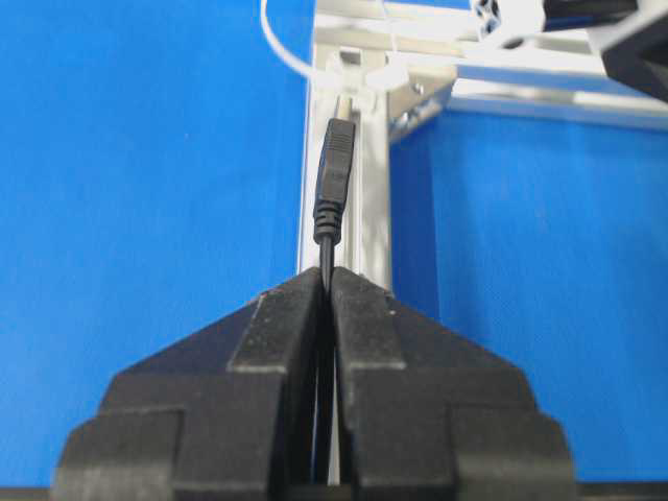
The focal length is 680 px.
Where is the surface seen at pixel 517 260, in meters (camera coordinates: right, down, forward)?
(0.071, 0.000, 0.258)

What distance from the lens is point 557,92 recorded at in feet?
0.918

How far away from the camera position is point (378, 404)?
81mm

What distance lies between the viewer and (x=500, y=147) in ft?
0.932

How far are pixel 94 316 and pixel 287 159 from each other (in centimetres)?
9.5

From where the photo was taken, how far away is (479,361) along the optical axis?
9.1 centimetres

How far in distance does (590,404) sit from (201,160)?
168 millimetres

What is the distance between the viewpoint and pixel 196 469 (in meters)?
0.071

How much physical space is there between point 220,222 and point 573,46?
159mm

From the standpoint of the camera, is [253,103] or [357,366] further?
[253,103]

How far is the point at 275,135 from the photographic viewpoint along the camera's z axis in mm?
274

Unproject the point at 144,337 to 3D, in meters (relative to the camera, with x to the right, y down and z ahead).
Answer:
(-0.062, 0.026, 0.226)

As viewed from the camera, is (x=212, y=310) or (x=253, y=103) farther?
(x=253, y=103)

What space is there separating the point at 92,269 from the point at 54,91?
0.279ft

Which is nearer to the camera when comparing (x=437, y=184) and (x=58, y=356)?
(x=58, y=356)

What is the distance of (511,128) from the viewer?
29.0cm

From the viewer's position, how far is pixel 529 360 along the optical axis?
238mm

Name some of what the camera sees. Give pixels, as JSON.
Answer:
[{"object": "wire", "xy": [334, 172]}]
